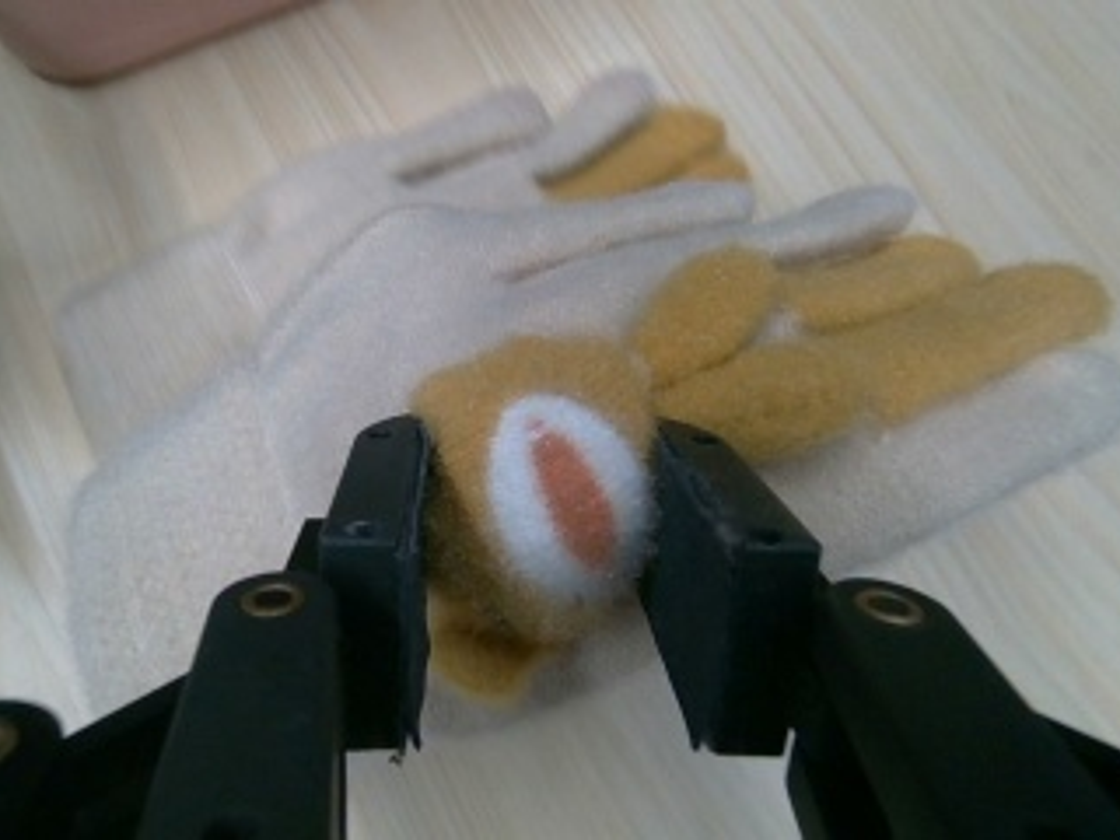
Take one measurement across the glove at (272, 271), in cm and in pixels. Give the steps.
True size ≈ 19.9 cm
Edges: (69, 369), (650, 92)
Apparent size = √((650 - 69)² + (369 - 92)²) = 644 px
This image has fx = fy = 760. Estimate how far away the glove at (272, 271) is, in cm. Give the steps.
Depth = focal length × true size / apparent size = 760 × 19.9 / 644 = 23.5 cm
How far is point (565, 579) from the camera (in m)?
0.08
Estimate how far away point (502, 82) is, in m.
0.25
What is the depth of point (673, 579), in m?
0.08
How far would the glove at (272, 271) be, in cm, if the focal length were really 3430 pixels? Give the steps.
Depth = focal length × true size / apparent size = 3430 × 19.9 / 644 = 106.0 cm
